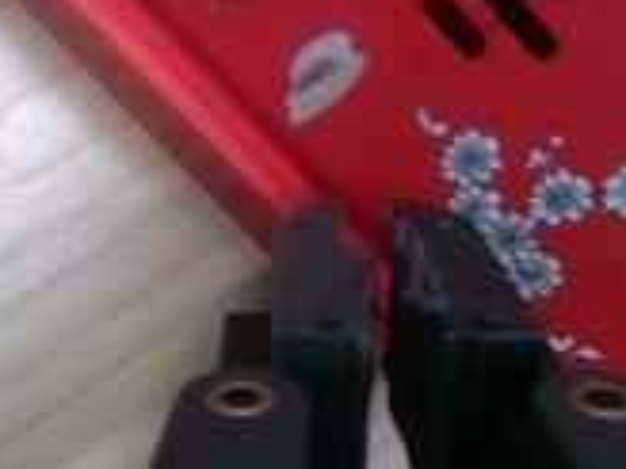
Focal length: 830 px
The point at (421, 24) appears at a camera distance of 9.1 cm.
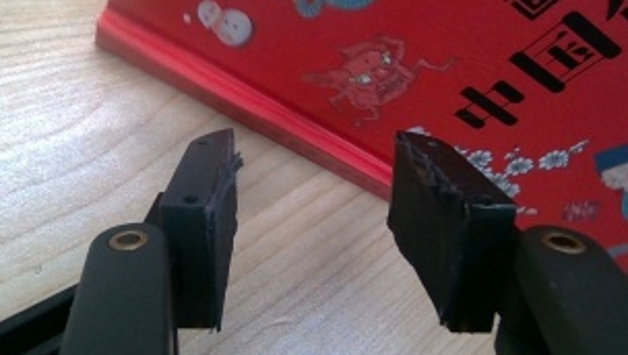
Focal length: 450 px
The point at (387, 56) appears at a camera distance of 9.8 cm.
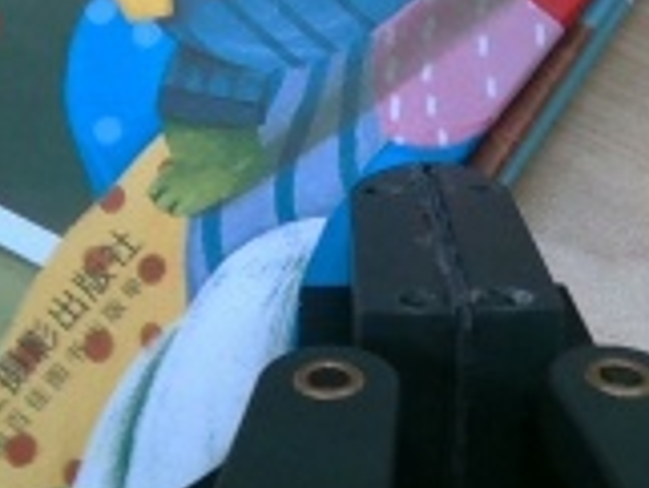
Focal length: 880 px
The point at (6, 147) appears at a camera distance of 9.4 cm.
